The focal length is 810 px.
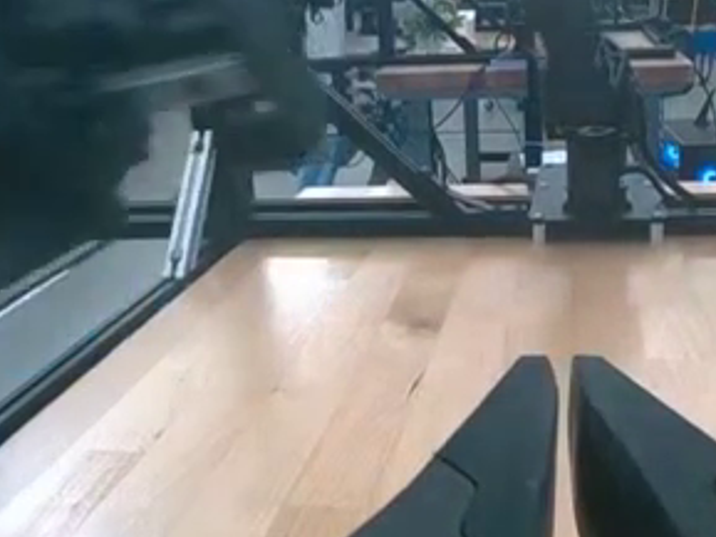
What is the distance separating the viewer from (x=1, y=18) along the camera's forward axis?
0.672ft

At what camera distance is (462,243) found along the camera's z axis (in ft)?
2.454

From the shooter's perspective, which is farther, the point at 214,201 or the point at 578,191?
the point at 214,201

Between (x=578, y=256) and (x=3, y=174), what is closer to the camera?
(x=3, y=174)

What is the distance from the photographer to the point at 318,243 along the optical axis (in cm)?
78.6

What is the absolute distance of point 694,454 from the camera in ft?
0.248

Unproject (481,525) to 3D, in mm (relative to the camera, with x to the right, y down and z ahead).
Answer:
(10, 21, 64)

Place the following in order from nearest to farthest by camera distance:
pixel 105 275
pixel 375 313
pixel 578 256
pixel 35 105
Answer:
pixel 35 105, pixel 375 313, pixel 578 256, pixel 105 275

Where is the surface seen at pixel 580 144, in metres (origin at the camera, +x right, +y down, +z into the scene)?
(0.203, -0.113, 0.712)

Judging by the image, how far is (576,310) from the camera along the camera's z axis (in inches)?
23.03

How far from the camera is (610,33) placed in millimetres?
631

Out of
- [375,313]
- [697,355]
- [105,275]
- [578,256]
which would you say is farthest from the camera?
[105,275]

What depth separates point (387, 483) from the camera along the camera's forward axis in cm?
41.3

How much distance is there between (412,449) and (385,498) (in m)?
0.046

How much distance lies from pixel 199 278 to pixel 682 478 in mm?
678

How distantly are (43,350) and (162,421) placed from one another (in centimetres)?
15.9

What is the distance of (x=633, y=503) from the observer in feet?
0.251

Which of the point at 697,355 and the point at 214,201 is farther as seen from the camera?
the point at 214,201

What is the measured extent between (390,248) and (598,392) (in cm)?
66.4

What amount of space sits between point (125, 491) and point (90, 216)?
0.257 m

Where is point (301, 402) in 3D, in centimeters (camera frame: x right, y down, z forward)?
(-3.3, 8.2, 50.2)

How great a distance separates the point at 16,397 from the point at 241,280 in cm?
21.7

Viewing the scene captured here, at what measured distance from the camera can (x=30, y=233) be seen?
0.697 ft
